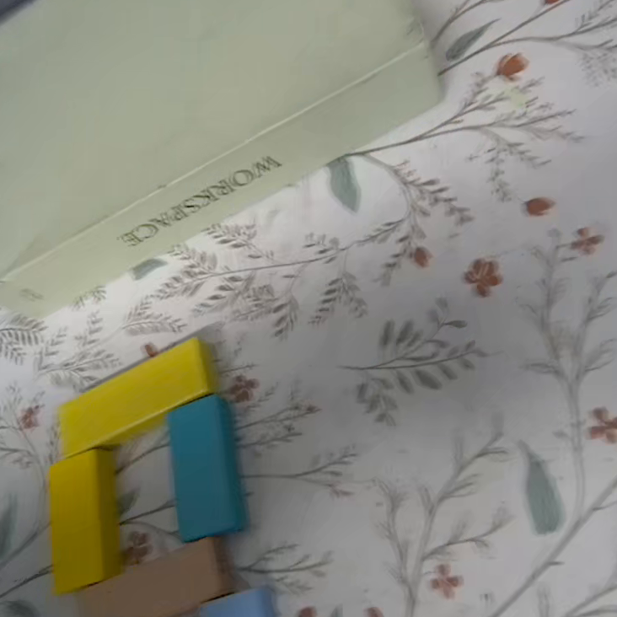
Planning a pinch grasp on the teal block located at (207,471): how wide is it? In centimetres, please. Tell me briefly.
The width of the teal block located at (207,471) is 3 cm.
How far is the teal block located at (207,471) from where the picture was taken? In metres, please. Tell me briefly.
The camera sees the teal block located at (207,471) at a depth of 0.27 m.
